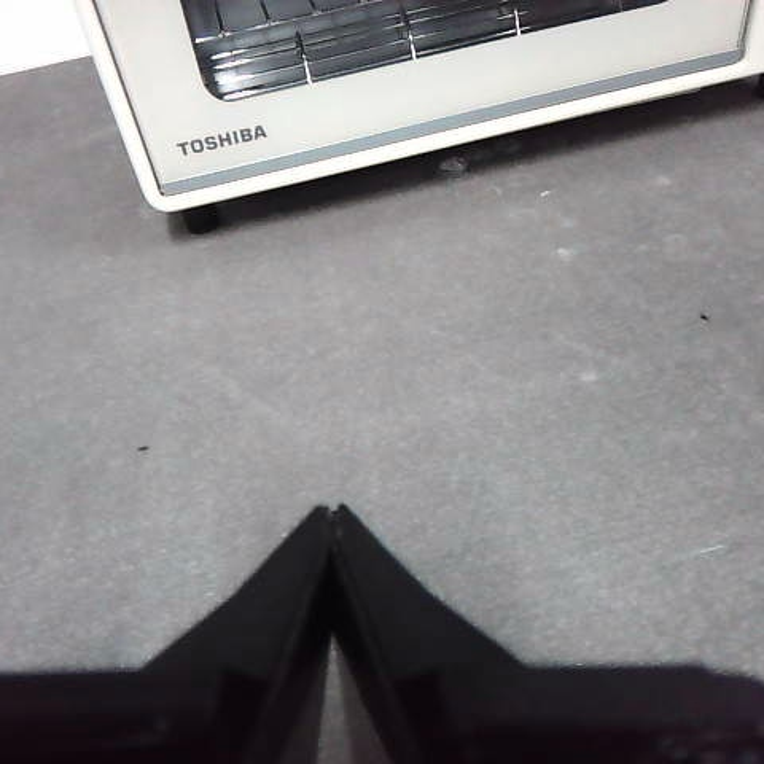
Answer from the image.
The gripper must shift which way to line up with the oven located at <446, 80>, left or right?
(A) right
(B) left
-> A
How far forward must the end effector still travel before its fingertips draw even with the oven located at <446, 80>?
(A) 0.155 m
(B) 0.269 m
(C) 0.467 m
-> B
